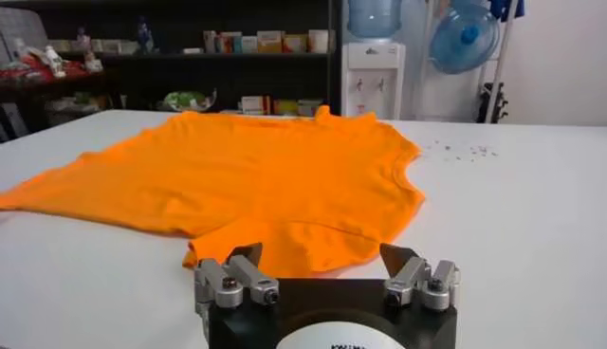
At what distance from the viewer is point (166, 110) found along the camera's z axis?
203.2cm

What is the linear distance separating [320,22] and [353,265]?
1.786 m

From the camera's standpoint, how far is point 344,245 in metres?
0.314

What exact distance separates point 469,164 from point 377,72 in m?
1.145

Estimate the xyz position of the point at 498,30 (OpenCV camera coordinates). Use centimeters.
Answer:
(82.8, -63.6, 134.7)

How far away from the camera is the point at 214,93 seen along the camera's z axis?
2.103m

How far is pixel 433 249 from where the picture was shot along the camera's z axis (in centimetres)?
30.6

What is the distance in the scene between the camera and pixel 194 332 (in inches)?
9.16

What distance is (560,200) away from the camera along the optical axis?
1.239ft

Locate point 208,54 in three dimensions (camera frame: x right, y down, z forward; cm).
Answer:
(-56.2, -70.0, 177.6)

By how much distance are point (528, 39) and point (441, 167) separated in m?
1.638

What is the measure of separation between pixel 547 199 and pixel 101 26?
2643 millimetres

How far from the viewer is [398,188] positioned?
1.344 ft

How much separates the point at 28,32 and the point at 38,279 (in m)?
2.790

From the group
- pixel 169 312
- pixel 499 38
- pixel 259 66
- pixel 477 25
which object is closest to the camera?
pixel 169 312

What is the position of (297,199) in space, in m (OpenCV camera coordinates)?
(-0.012, 0.027, 0.399)

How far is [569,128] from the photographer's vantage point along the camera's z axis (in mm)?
601

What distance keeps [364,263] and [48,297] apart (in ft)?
0.914

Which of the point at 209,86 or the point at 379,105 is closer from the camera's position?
the point at 379,105

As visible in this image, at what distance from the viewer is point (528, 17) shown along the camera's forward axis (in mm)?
1571

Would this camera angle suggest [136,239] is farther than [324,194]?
No

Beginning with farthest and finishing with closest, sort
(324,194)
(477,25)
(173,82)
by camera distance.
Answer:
(173,82) > (477,25) > (324,194)

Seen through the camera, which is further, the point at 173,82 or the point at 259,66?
the point at 173,82
